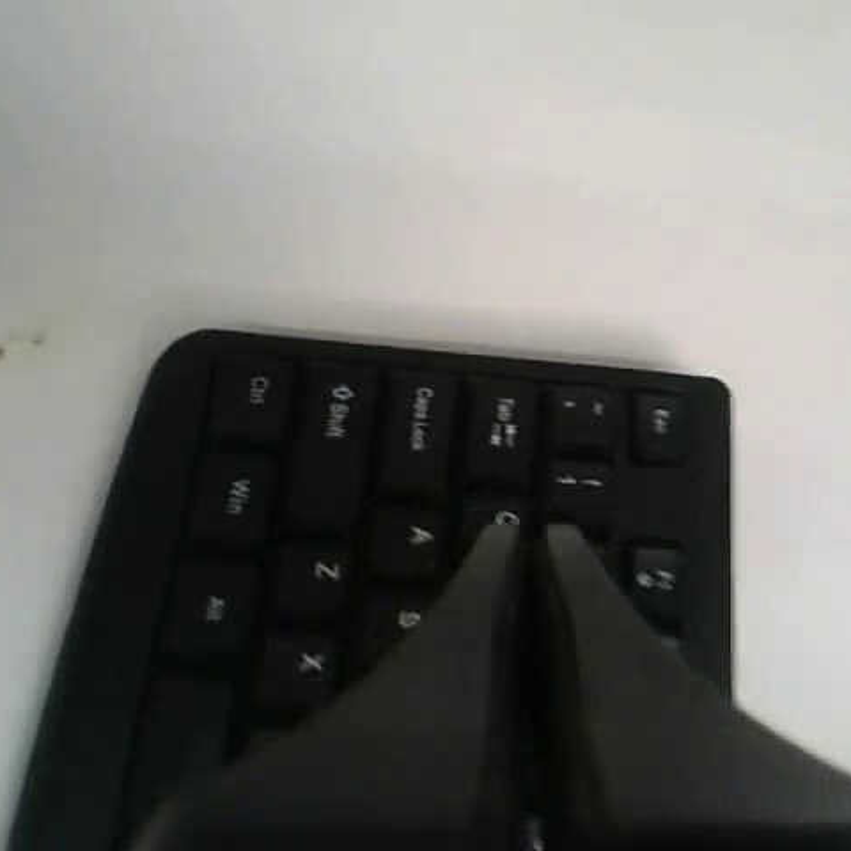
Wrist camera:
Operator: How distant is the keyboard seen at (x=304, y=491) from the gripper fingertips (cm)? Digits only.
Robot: 8.9
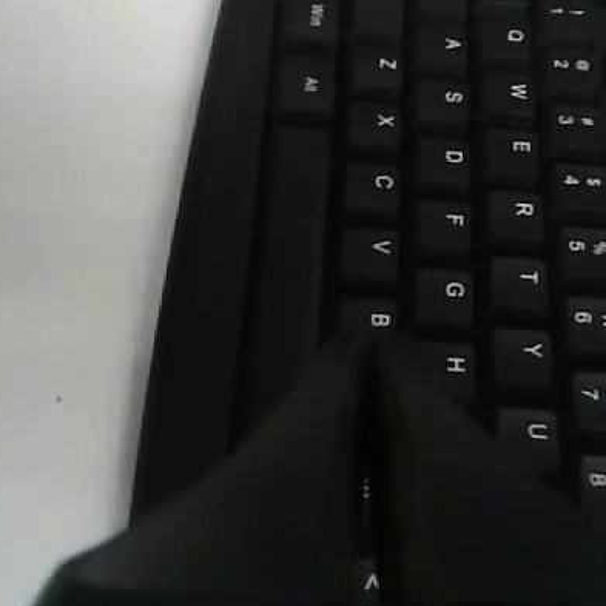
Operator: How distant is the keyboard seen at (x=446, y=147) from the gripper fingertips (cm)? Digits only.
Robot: 10.5
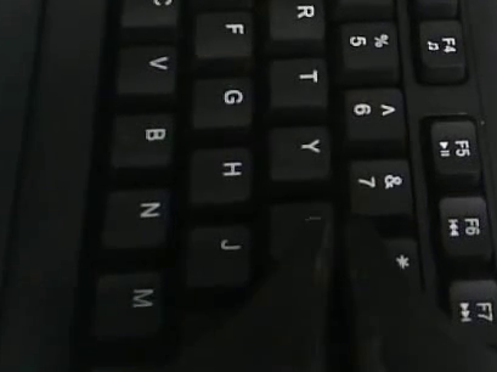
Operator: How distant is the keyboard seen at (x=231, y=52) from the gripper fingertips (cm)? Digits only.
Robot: 6.9
